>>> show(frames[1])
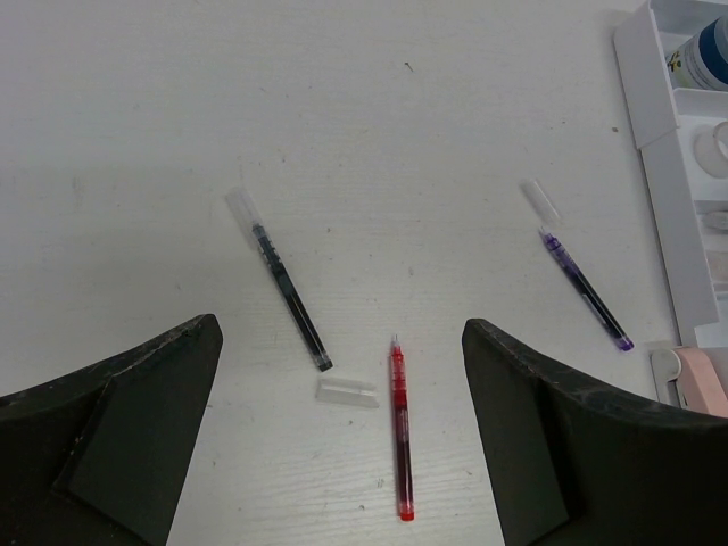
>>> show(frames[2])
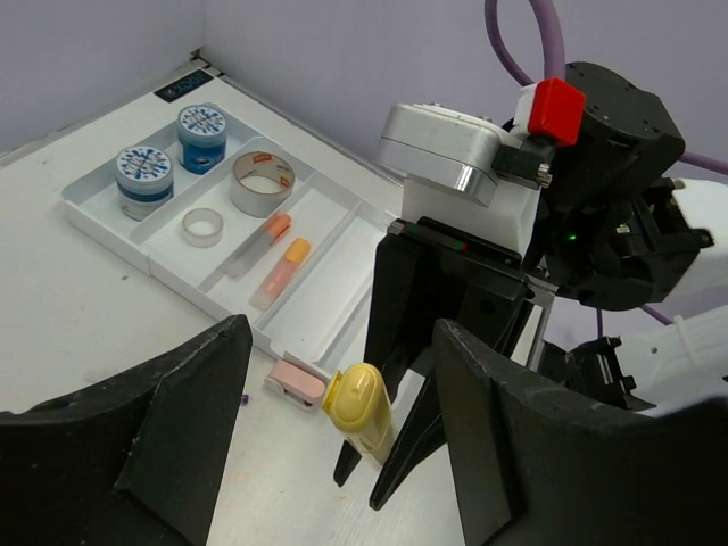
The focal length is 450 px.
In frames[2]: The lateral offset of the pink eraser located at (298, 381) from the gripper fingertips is 2 inches to the left.
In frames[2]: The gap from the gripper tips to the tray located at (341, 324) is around 16 inches.
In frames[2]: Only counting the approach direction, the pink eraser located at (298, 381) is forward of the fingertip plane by 5 inches.
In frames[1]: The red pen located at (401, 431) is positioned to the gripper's right.
